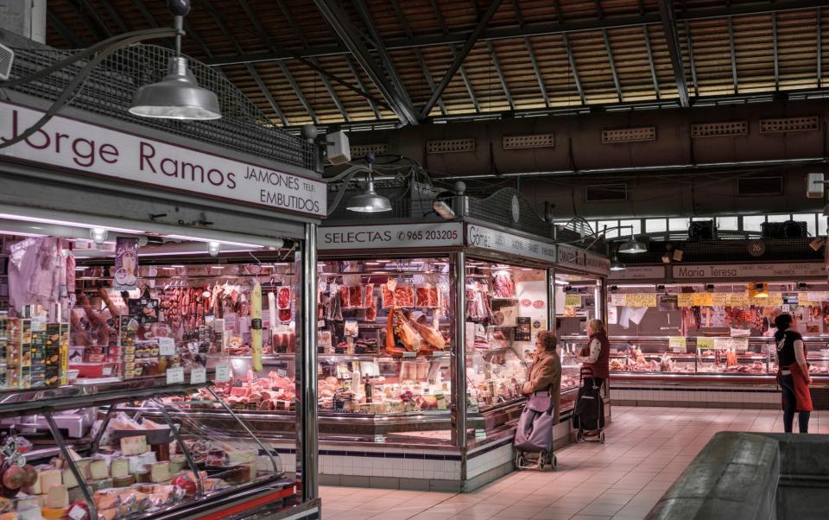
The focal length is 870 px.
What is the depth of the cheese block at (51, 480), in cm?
418.8
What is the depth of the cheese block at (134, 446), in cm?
480.9
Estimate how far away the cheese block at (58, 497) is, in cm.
413.7
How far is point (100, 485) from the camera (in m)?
4.414
